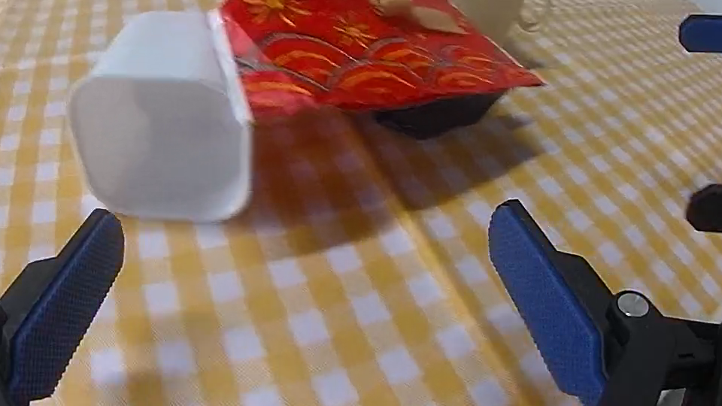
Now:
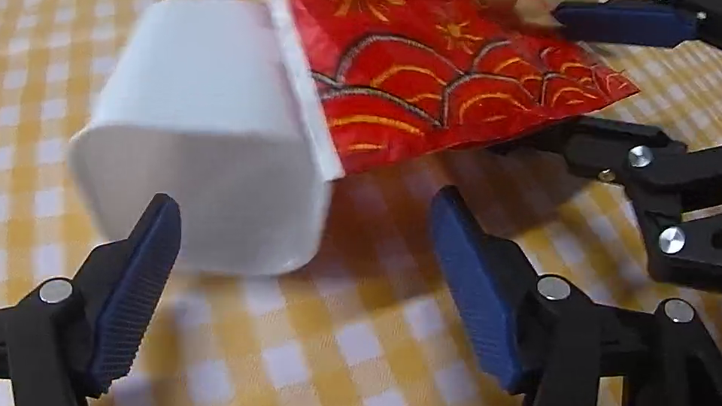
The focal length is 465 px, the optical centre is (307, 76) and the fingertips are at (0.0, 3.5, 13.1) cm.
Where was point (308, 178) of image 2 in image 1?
[237, 132]
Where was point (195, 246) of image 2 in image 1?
[155, 198]
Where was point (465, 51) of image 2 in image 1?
[360, 45]
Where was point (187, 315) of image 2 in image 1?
[149, 249]
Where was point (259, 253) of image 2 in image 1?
[205, 196]
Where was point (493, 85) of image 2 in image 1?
[383, 68]
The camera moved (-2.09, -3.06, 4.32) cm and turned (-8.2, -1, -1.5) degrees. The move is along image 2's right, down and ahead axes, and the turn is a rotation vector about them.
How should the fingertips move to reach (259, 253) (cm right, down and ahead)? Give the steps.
In image 1: (205, 196)
Lens distortion: small
Corrected for the turn = (205, 196) rotated by (8.2, 1, 1.5) degrees = (214, 124)
Disparity in y = 124 - 253 = -129 px
Pixels from centre = 124 - 76 = 48 px
Depth = (focal length · move down - pixels from centre · move ahead) / disparity = (465 · (-3.06) - 48 · 4.32) / (-129) = (-1422.9 - 207.36) / (-129) = -1630.26 / (-129) = 12.6 cm
Right of the camera ≈ -1.4 cm
Down from the camera ≈ 5.1 cm
From the fingertips = (right, down, depth) - fingertips = (-1.4, 5.1, 12.6) - (0.0, 3.5, 13.1) = (-1.4, 1.6, -0.5) cm
Would the fingertips close on that exact spot? maybe
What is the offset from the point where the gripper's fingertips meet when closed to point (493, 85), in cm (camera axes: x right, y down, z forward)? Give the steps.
In image 1: (383, 68)
Lens distortion: too large to triangulate
Estimated depth ≈ 11.8 cm
Right of the camera ≈ 5.0 cm
Down from the camera ≈ 0.2 cm
From the fingertips = (right, down, depth) - fingertips = (5.0, 0.2, 11.8) - (0.0, 3.5, 13.1) = (5.0, -3.3, -1.3) cm
Would the fingertips close on that exact spot? no
